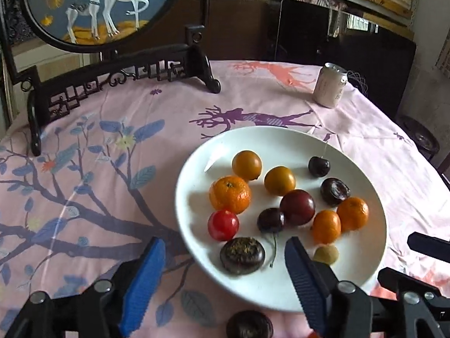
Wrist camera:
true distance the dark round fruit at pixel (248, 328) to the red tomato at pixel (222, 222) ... 0.103 m
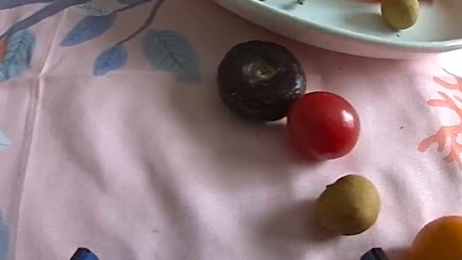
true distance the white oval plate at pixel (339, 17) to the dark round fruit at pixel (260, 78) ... 0.086 m
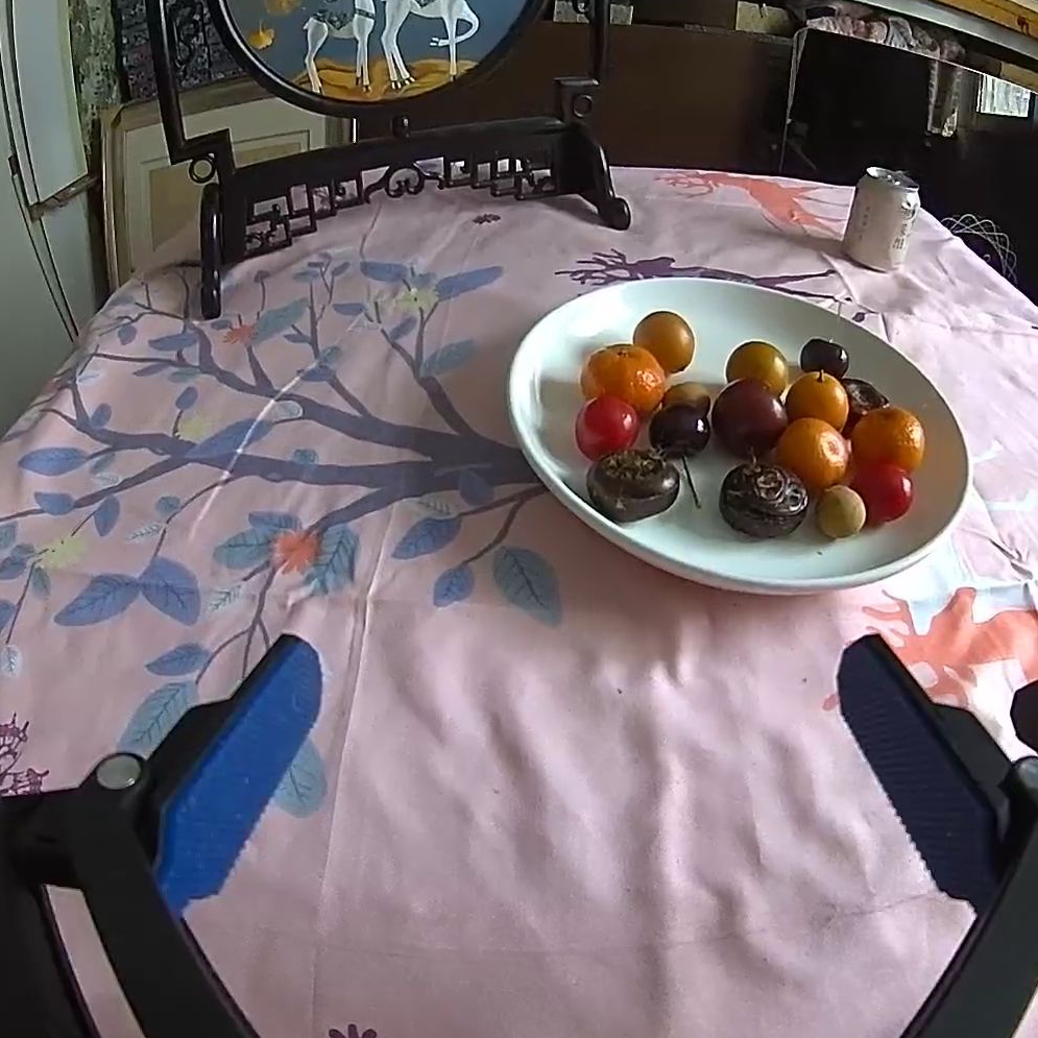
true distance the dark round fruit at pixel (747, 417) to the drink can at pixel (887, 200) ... 0.346 m
